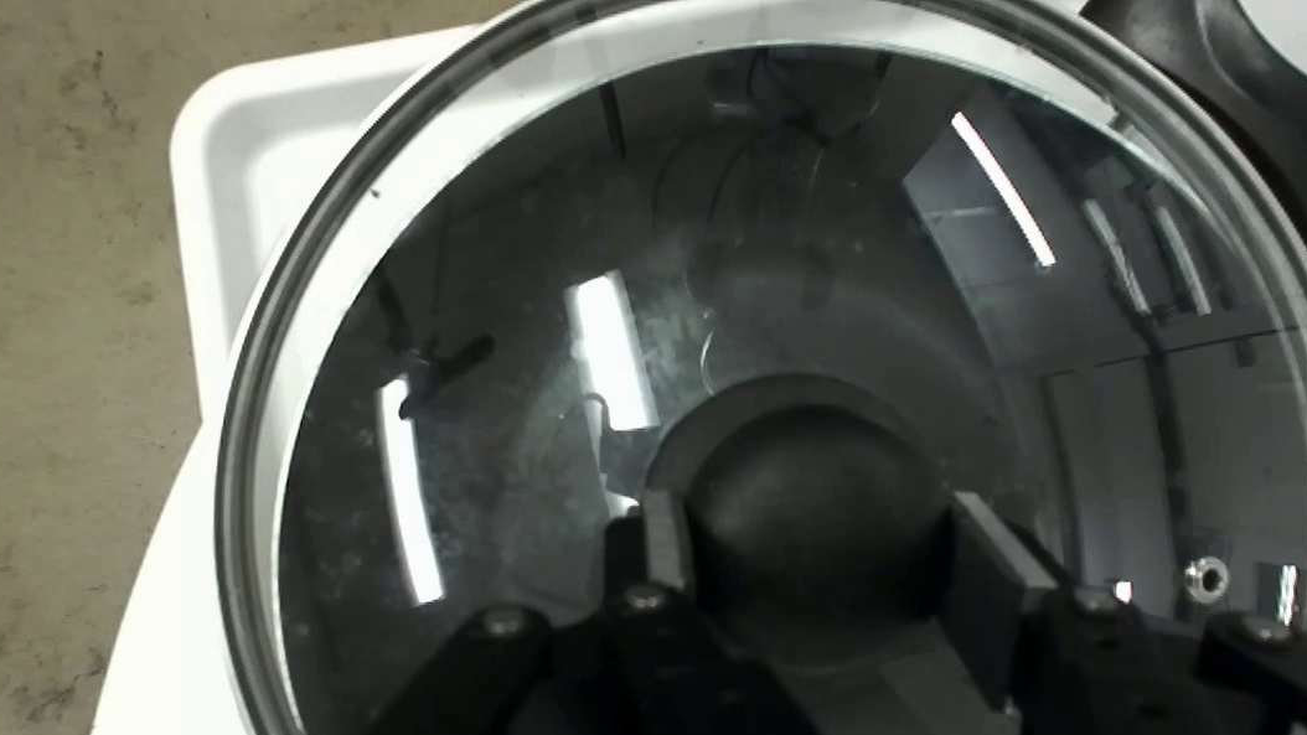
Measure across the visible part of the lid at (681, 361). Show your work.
Physical size ≈ 23.9 cm
Endpoints: (224, 431), (1306, 267)
Size in the image = √((1306 − 224)² + (431 − 267)²) = 1094 px
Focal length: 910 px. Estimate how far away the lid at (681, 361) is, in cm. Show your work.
Distance = focal length × physical size / size in the image = 910 × 23.9 / 1094 = 19.9 cm
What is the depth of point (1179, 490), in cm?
20.5
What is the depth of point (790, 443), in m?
0.161
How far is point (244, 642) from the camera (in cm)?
20.4
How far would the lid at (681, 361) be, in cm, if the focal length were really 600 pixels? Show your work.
Distance = focal length × physical size / size in the image = 600 × 23.9 / 1094 = 13.1 cm
